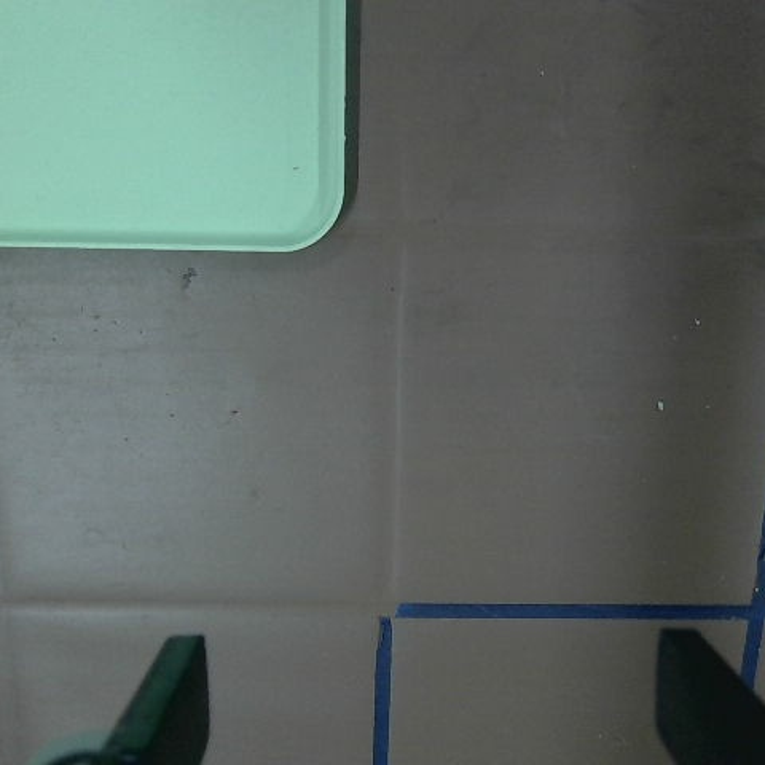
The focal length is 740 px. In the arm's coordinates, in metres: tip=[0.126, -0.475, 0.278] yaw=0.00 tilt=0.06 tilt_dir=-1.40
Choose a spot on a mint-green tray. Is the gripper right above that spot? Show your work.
Mint-green tray: at (45, 123)
Spot straight below the gripper: (392, 407)
Error right in the image: about -0.183 m
Error up in the image: about 0.163 m
Image right, in the arm's axes = (cos(yaw), sin(yaw)) = (cos(0.00), sin(0.00)) = (1.000, 0.000)
Image up, in the arm's axes = (-sin(yaw), cos(yaw)) = (0.000, 1.000)
Move = error right * image right + error up * image up = -0.183 * (1.000, 0.000) + 0.163 * (0.000, 1.000) = (-0.183, 0.163) m
New position = tip + move = (0.126, -0.475) + (-0.183, 0.163) = (-0.057, -0.312) m
Distance to move = sqrt((-0.183)^2 + 0.163^2) = 0.245 m
Lined up (within 0.02 m)? 0.245 >= 0.02, so no
